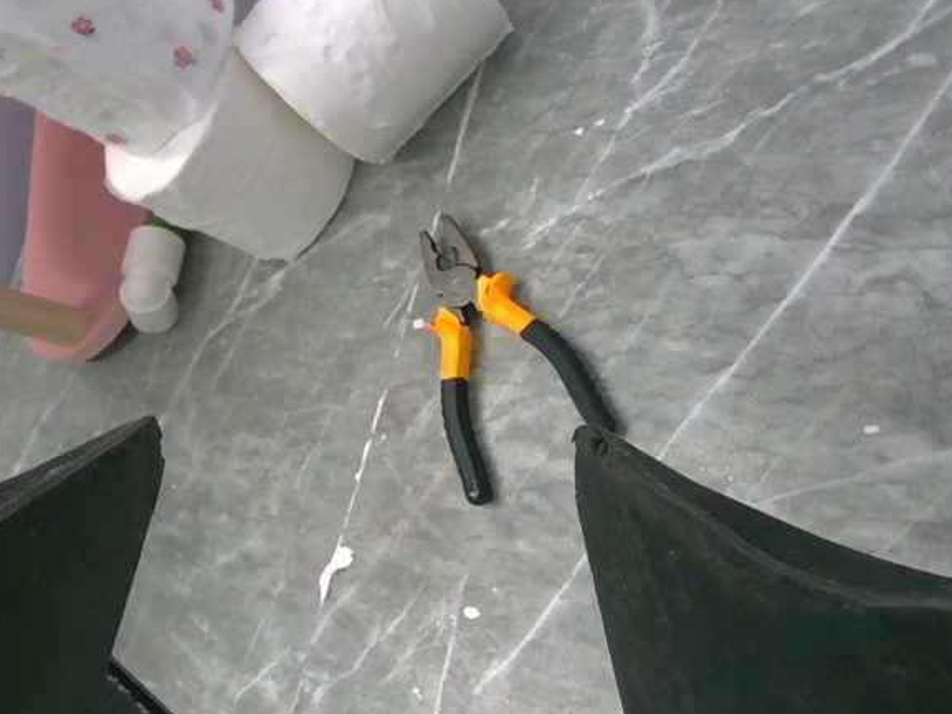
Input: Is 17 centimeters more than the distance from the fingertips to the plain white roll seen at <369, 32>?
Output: no
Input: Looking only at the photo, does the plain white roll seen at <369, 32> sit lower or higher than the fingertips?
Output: higher
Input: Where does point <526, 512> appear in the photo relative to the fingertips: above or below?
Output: below
